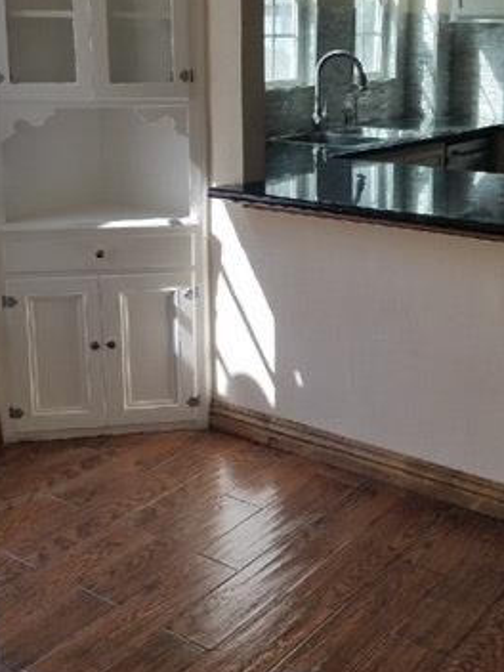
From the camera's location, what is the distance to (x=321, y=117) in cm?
544

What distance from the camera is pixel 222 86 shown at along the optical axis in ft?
10.8

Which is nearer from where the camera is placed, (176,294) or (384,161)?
(176,294)

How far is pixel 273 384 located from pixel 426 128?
2738mm

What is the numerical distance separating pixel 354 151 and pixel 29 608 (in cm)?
266

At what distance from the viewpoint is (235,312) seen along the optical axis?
11.5 feet

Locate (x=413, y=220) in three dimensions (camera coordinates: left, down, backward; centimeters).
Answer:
(-48, -34, -285)

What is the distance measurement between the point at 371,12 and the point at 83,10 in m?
3.08

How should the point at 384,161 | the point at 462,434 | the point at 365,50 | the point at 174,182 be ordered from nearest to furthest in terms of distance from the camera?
the point at 462,434
the point at 174,182
the point at 384,161
the point at 365,50

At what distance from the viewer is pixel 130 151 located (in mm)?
3661

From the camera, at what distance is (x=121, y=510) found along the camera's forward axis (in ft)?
10.1

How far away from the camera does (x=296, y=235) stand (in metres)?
3.23

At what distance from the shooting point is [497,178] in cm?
340

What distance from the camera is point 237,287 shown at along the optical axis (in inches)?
136

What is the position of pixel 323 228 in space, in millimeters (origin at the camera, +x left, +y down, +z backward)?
(-232, -351, -3148)

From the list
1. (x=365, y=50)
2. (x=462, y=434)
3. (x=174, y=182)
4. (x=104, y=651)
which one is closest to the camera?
(x=104, y=651)

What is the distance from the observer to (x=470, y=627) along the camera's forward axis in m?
2.47

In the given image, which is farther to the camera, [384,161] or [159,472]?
[384,161]

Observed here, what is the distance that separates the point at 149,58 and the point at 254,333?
1.01 meters

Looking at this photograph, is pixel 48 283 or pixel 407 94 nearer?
pixel 48 283

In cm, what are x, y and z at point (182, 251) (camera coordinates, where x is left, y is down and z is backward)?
(24, -30, -346)

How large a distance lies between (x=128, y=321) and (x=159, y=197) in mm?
494

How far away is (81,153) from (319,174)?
2.94 ft
